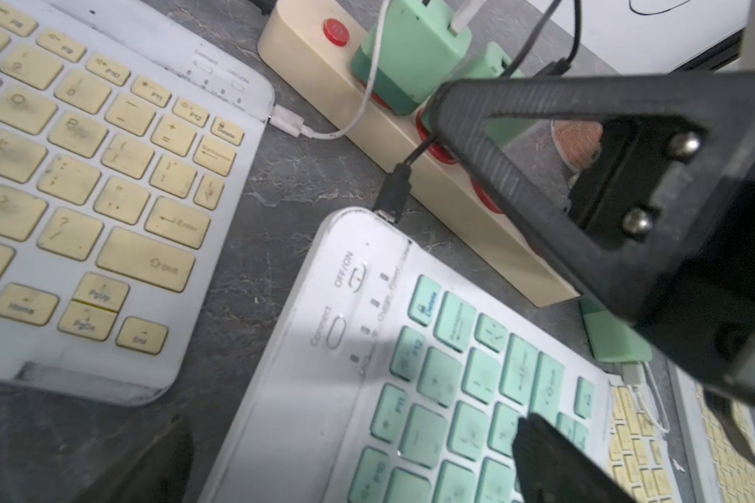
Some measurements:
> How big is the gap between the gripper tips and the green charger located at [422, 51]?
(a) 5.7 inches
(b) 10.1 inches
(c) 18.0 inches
a
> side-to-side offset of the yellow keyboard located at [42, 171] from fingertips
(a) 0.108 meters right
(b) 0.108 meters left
b
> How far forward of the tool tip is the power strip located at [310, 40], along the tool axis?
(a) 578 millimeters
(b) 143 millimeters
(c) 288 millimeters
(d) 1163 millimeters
b
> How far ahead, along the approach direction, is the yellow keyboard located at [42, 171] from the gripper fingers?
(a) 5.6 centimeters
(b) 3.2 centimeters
a
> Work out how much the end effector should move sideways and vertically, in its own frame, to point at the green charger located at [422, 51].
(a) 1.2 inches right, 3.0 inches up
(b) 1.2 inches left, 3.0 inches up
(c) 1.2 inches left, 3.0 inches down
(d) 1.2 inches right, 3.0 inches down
a
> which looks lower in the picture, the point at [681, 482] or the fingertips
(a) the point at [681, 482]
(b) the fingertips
a
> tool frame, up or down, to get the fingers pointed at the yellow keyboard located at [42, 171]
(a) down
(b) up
b
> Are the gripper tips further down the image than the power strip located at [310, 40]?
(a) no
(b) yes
b
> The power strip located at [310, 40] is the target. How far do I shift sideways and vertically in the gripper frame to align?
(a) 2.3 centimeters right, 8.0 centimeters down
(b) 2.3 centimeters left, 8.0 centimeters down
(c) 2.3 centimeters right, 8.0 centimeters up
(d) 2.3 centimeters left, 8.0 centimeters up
d
